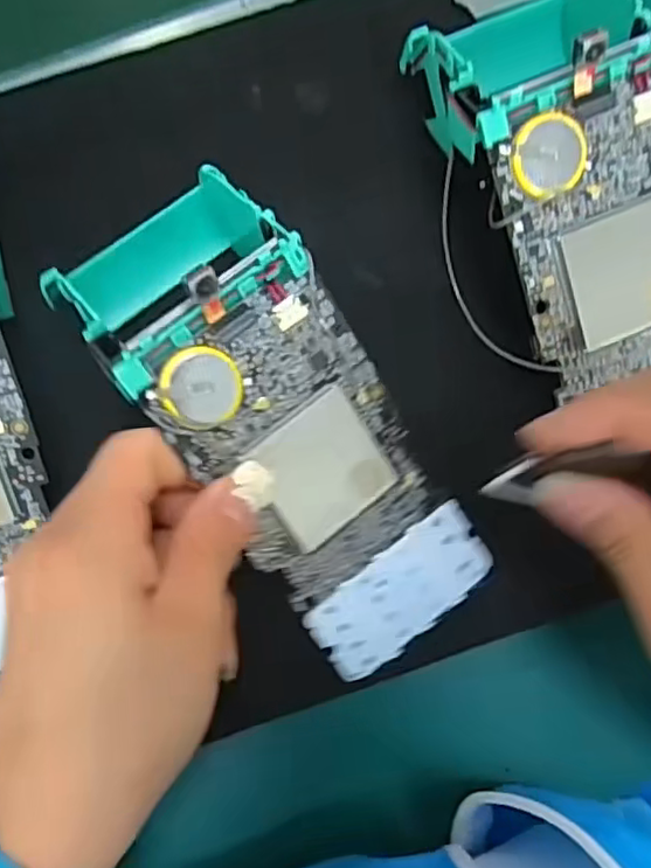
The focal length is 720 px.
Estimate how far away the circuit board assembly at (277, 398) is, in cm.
24.1
